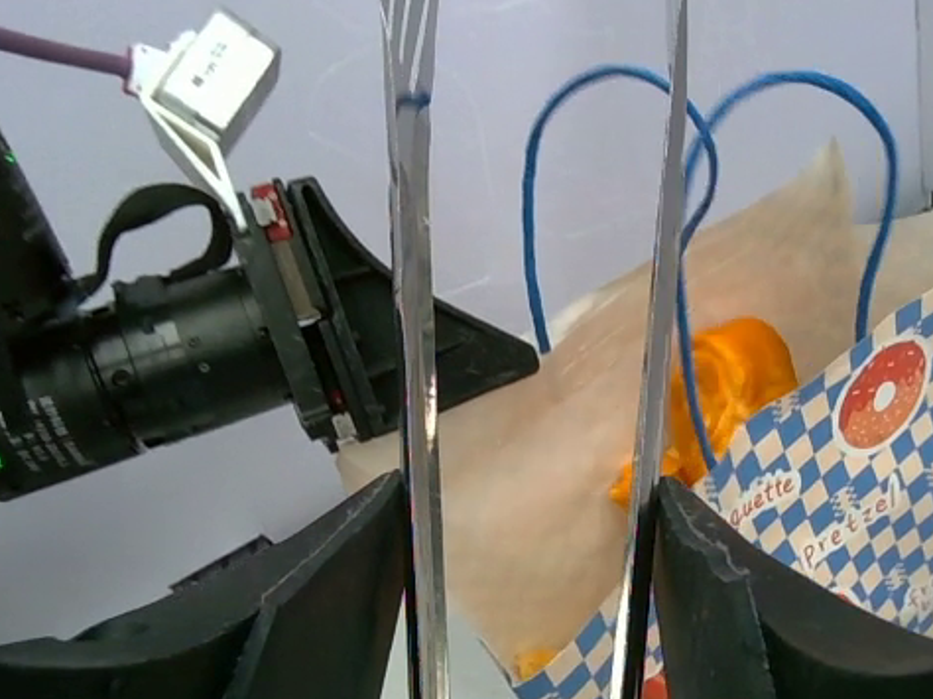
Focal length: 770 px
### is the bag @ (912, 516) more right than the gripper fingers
Yes

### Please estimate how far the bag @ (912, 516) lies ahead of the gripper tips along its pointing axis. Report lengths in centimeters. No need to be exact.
9 centimeters

